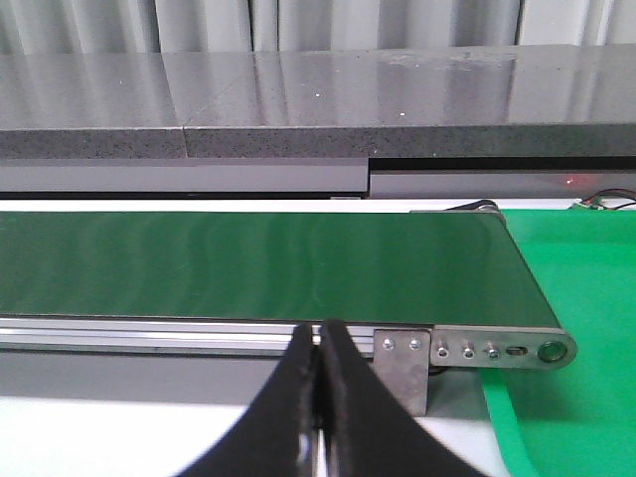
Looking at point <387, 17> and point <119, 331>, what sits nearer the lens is point <119, 331>.
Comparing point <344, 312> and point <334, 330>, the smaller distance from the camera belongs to point <334, 330>.
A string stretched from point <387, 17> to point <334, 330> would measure 1.038 m.
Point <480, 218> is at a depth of 0.405 m.
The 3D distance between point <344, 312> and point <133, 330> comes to 0.131 m.
